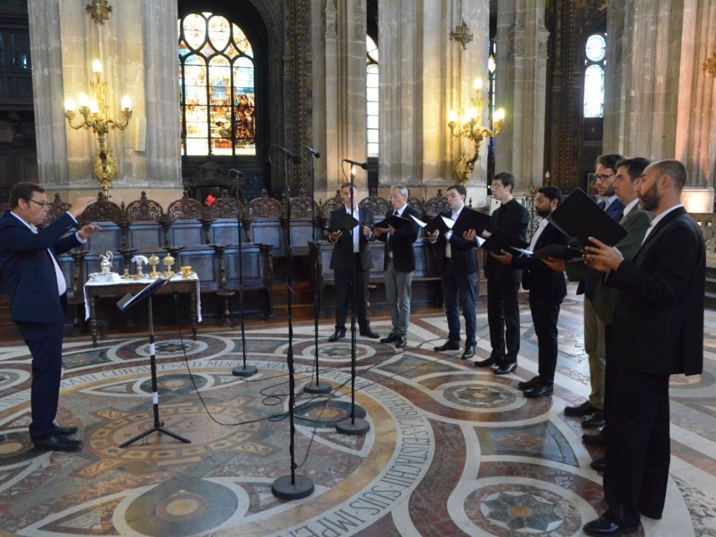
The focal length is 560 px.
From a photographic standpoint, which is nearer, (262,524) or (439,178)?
(262,524)

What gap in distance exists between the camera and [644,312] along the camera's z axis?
9.52ft

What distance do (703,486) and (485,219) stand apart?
294 cm

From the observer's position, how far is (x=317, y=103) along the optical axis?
15.4 metres

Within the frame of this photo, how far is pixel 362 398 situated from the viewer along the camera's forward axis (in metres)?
5.21

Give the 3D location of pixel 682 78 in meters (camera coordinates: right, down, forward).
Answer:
(7.91, -4.64, 13.79)

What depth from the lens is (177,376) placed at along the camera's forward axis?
5.91m

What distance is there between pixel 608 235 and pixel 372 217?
4.65m

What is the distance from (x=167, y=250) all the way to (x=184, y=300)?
779 mm

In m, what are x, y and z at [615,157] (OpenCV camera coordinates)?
(1.92, -0.83, 4.23)

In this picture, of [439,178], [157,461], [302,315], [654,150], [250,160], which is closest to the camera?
[157,461]

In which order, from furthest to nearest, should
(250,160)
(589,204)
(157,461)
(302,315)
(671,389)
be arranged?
(250,160), (302,315), (671,389), (157,461), (589,204)

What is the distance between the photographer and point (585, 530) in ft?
10.0

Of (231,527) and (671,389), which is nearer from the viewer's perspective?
(231,527)

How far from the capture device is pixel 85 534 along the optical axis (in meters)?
3.08

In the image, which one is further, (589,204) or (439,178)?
(439,178)

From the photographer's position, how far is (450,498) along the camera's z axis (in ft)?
11.3

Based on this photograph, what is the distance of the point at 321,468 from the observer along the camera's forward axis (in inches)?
151

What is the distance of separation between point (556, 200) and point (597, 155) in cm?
2211

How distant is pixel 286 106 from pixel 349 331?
1467 cm

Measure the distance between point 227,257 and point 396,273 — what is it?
3089 millimetres

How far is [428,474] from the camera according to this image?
3.75 metres

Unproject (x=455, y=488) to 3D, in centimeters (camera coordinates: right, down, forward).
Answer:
(62, 140, 358)
